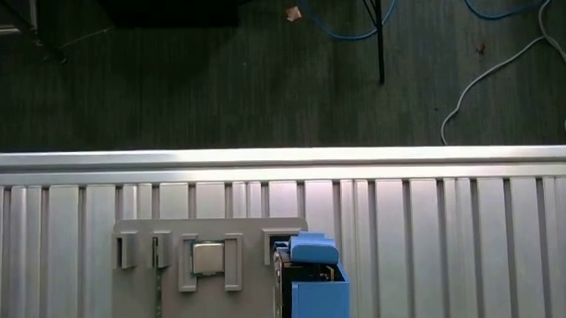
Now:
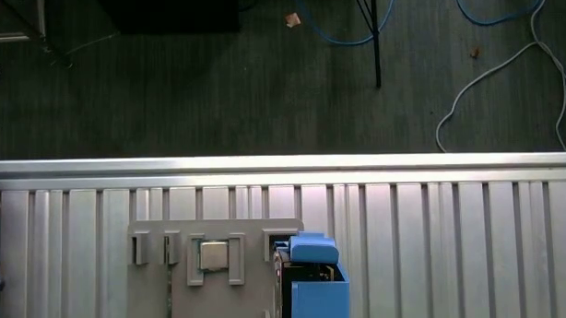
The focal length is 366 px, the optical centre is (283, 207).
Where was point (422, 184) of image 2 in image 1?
[437, 180]
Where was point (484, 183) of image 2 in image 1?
[505, 179]
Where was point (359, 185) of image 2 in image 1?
[369, 181]
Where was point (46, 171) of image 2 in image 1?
[23, 165]
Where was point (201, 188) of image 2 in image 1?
[194, 184]
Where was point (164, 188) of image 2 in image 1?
[154, 184]
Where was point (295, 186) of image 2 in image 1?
[298, 182]
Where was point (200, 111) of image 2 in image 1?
[198, 108]
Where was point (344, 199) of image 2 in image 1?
[352, 196]
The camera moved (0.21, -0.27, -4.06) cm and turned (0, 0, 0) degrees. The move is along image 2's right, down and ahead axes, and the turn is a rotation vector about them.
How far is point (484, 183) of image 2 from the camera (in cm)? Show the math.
In image 1: (505, 179)
Lens distortion: small
Corrected for the turn = (505, 179) rotated by (0, 0, 0) degrees = (505, 179)
Parallax in x = 505 − 484 = 21 px
Pixels from centre = 505 − 283 = 222 px
Depth = (focal length × move right − pixels from centre × move ahead) ÷ parallax = (366 × 0.21 − 222 × (-4.06)) ÷ 21 = (76.86 − (-901.32)) ÷ 21 = 978.18 ÷ 21 = 46.6 cm
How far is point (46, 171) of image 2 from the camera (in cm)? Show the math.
In image 1: (23, 165)
Lens distortion: small
Corrected for the turn = (23, 165) rotated by (0, 0, 0) degrees = (23, 165)
Parallax in x = 23 − 46 = -23 px
Pixels from centre = 23 − 283 = -260 px
Depth = (focal length × move right − pixels from centre × move ahead) ÷ parallax = (366 × 0.21 − (-260) × (-4.06)) ÷ (-23) = (76.86 − 1055.6) ÷ (-23) = -978.74 ÷ (-23) = 42.6 cm
